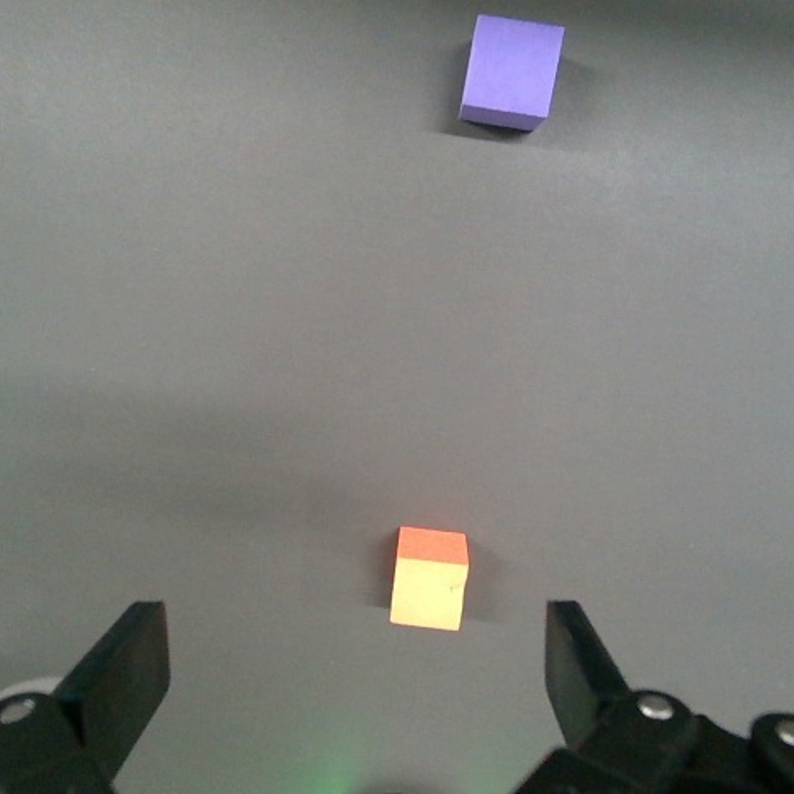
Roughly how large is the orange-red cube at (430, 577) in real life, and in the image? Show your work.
Actual size ~ 8.6 cm
Opposite edges: (425, 628), (436, 529)
Size in the image = sqrt((436 - 425)**2 + (628 - 529)**2) = 100 px
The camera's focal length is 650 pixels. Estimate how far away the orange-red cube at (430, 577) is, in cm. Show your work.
Distance from the camera = focal length * actual size / size in the image = 650 * 8.6 / 100 = 55.9 cm
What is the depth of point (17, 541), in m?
0.619
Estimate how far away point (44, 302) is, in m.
0.565
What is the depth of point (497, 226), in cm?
52.8
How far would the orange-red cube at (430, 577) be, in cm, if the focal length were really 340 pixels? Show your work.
Distance from the camera = focal length * actual size / size in the image = 340 * 8.6 / 100 = 29.2 cm
